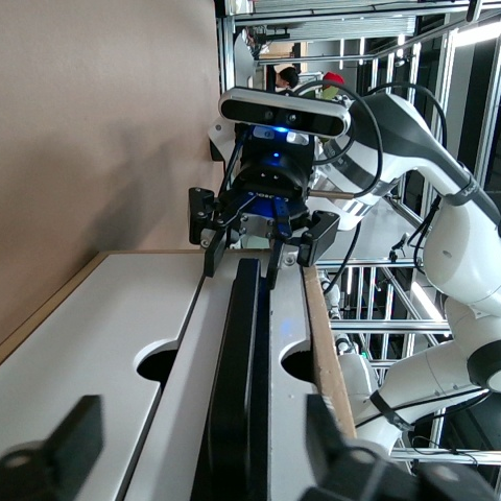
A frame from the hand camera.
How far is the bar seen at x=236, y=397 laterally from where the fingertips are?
Right by 0.013 m
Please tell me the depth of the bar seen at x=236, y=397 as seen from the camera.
0.157 m
